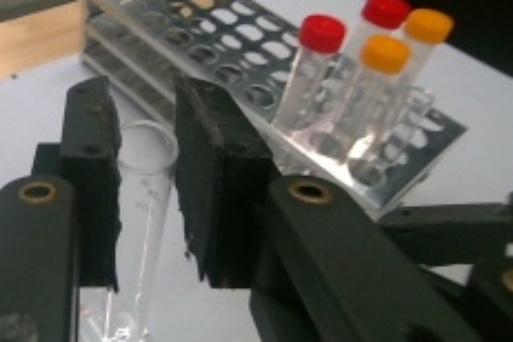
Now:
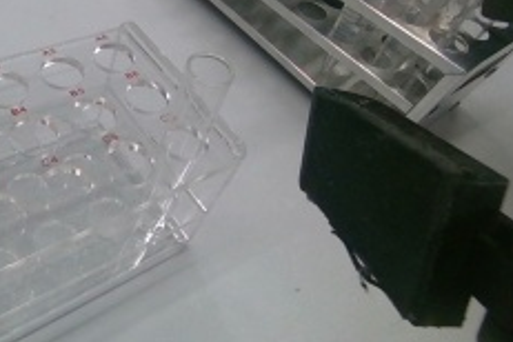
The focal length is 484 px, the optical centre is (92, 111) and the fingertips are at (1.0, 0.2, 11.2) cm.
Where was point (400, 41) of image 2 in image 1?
[320, 174]
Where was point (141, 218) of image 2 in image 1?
out of view
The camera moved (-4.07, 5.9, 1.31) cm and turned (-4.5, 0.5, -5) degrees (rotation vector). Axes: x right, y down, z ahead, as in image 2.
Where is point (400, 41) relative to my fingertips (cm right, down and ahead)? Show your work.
Match in image 1: (320, 174)
Lens distortion: small
Corrected for the turn = (320, 174) rotated by (4.5, -0.5, 5) degrees = (308, 155)
Parallax in y = 155 − 41 = 114 px
Pixels from centre = 155 − 111 = 44 px
Depth = (focal length × move down − pixels from centre × move ahead) / parallax = (484 × 5.9 − 44 × 1.31) / 114 = (2855.6 − 57.64) / 114 = 2797.96 / 114 = 24.5 cm
Right of the camera ≈ 15.7 cm
Down from the camera ≈ -3.6 cm
From the fingertips = (right, down, depth) − fingertips = (15.7, -3.6, 24.5) − (1.0, 0.2, 11.2) = (14.7, -3.8, 13.3) cm
Would closing now pinch that exact spot? no
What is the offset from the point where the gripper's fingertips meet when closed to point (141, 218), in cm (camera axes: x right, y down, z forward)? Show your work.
Match in image 1: out of view, so can't triangulate
Depth by eye ≈ 17.7 cm
Right of the camera = (x − centre x) × depth / focal length = (141 − 92) × 17.7 / 484 = 1.8 cm
Down from the camera = (y − centre y) × depth / focal length = (218 − 111) × 17.7 / 484 = 3.9 cm
From the fingertips = (right, down, depth) − fingertips = (1.8, 3.9, 17.7) − (1.0, 0.2, 11.2) = (0.8, 3.7, 6.5) cm
Would closing now pinch that exact spot? no
